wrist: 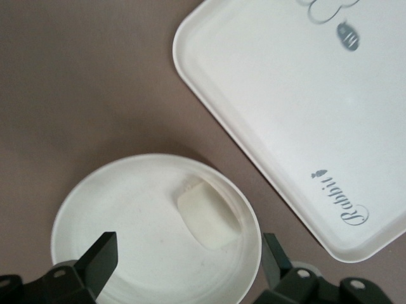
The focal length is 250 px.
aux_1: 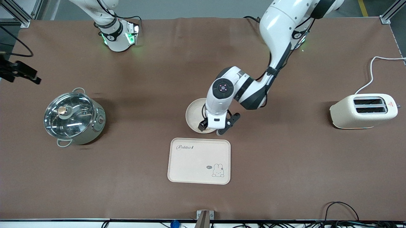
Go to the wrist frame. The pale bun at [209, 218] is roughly 4.4 centimetres across.
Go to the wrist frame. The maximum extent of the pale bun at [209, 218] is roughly 6.2 centimetres.
